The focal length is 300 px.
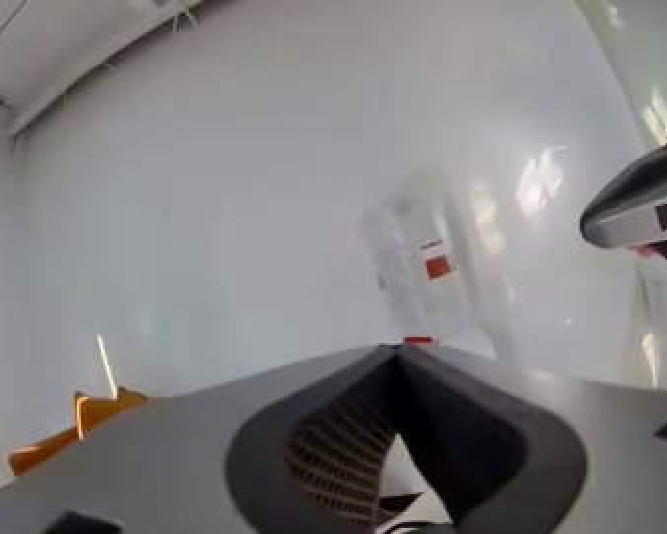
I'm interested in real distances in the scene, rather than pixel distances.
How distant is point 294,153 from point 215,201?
1.361 ft

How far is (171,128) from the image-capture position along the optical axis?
132.1cm

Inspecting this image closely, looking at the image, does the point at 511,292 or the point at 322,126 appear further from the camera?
the point at 322,126

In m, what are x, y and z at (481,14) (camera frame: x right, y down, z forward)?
(0.609, -1.050, 0.877)

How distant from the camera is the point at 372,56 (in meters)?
1.024

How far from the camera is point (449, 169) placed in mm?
990

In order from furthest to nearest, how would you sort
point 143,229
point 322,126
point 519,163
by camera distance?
point 143,229 > point 322,126 > point 519,163

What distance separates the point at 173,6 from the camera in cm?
110.2

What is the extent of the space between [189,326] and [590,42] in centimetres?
219.6

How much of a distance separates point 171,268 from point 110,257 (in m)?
0.474

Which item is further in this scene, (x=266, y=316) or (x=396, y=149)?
(x=266, y=316)

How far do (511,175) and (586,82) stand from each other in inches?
22.13

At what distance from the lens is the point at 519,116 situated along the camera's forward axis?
897 mm

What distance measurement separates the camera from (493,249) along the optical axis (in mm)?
978

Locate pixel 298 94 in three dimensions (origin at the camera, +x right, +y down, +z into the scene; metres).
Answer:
(-0.164, -0.715, 1.122)

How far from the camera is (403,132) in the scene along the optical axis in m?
1.020

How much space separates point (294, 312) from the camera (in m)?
1.184

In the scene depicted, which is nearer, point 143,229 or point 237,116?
point 237,116

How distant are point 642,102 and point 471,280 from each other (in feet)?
3.867

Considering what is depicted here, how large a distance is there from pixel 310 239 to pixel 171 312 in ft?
2.532

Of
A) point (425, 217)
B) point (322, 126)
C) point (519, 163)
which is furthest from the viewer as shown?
point (322, 126)

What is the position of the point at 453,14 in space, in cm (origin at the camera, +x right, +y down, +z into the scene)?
(48.9, -105.3, 91.0)

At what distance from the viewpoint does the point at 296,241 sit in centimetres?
116.2
